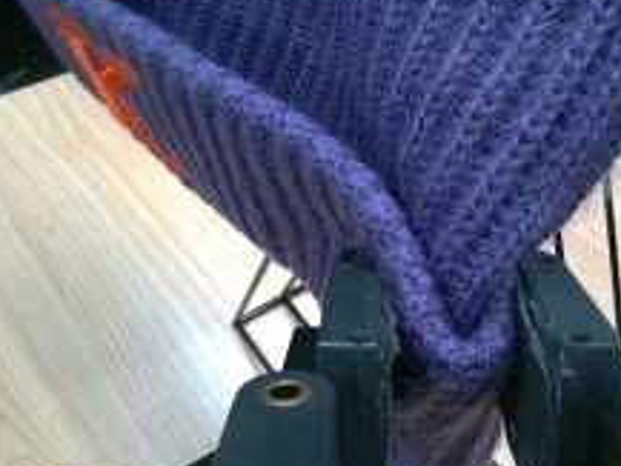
Prompt: What depth does the camera see the stand near 616,284 at?
Response: approximately 0.317 metres

Prompt: Could you figure out which of the point at 81,290 and the point at 38,430 is farther away?
Response: the point at 81,290

Prompt: farther from camera: the point at 90,147 than the point at 193,321? Write 1 for yes and 0 for no.
Response: 1

Prompt: how far apart the point at 608,378 and the stand near 616,284
Response: approximately 0.279 metres

Prompt: How far into the scene is the point at 244,270, counting from the camera?
Response: approximately 0.401 metres

Prompt: Let me check the distance from the point at 244,270 to the point at 161,330.
Response: approximately 0.062 metres

Prompt: The point at 161,330 is further than the point at 608,378 by how much?
Response: approximately 0.303 metres

